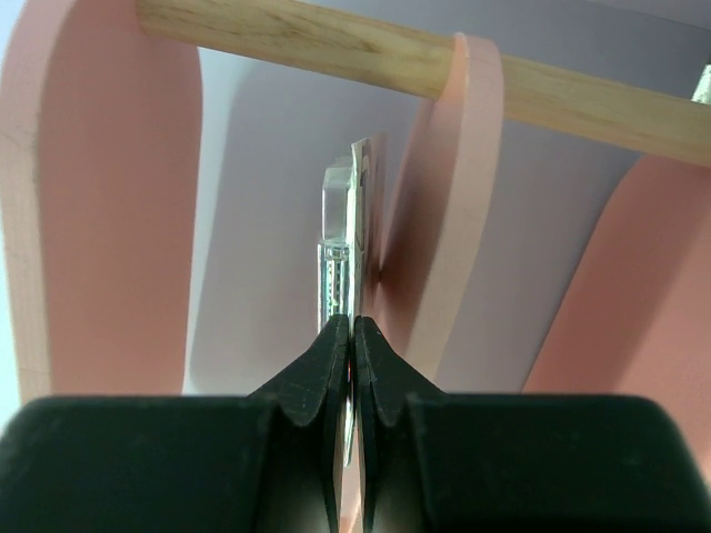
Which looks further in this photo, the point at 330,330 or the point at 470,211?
the point at 470,211

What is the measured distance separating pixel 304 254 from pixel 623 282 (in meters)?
0.24

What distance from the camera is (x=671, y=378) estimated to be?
0.819ft

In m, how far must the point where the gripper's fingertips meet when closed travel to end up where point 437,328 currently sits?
0.05

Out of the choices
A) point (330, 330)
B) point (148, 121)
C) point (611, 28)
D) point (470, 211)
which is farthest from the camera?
point (611, 28)

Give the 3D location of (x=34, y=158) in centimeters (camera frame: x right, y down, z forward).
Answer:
(-11.9, -4.0, 16.1)

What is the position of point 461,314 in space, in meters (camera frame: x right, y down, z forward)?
(0.095, 0.044, 0.385)

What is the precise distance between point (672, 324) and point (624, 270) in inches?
2.31

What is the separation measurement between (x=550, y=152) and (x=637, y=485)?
350 mm

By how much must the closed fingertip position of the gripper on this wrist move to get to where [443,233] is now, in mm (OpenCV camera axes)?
(37, -31, 16)

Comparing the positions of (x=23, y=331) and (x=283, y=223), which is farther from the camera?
(x=283, y=223)

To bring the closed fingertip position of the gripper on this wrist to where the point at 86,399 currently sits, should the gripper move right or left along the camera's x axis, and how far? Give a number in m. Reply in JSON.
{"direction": "left", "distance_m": 0.018}

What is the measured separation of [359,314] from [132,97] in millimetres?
162

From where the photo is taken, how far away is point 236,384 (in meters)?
0.42

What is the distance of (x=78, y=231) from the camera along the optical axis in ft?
0.65

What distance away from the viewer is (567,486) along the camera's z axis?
0.03m

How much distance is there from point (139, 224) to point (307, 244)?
14.6 cm

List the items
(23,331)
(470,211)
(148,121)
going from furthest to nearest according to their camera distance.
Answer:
(148,121) > (23,331) > (470,211)

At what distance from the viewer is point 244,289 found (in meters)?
0.39

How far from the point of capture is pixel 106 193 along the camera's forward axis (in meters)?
0.21

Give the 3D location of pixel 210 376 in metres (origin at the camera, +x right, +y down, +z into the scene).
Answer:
(-0.138, 0.108, 0.420)

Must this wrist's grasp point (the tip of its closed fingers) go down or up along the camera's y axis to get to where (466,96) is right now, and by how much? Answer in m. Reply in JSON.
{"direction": "up", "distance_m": 0.084}

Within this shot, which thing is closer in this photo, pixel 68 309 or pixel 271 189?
pixel 68 309

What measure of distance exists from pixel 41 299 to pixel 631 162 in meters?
0.39

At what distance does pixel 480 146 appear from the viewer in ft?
0.53

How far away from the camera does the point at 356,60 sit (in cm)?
20.7

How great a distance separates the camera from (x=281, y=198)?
1.179 feet
